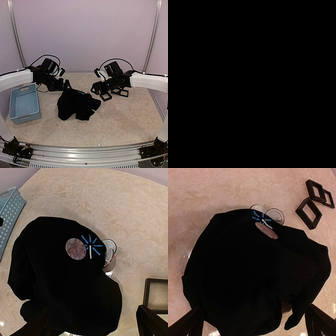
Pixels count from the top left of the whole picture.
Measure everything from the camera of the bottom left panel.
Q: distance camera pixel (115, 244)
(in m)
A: 0.26 m.
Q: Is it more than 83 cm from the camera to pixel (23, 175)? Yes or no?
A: No.
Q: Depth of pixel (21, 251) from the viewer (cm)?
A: 19 cm.
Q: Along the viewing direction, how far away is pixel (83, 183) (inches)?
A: 15 in.
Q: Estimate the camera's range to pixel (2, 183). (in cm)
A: 46 cm.
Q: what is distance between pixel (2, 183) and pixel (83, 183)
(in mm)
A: 449 mm.
